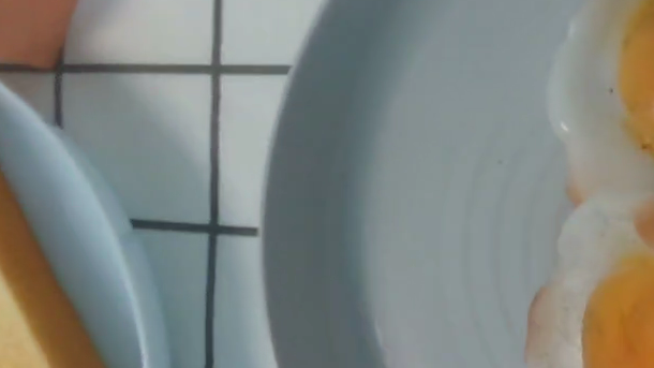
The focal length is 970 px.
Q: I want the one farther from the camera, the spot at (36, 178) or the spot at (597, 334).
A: the spot at (36, 178)
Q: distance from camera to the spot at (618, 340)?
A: roughly 15.1 cm
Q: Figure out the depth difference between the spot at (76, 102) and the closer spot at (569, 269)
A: roughly 11.2 cm
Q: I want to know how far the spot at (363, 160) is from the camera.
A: roughly 23.2 cm
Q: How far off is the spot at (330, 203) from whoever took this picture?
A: roughly 23.3 cm
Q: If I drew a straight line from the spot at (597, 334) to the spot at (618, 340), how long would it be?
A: roughly 0.6 cm
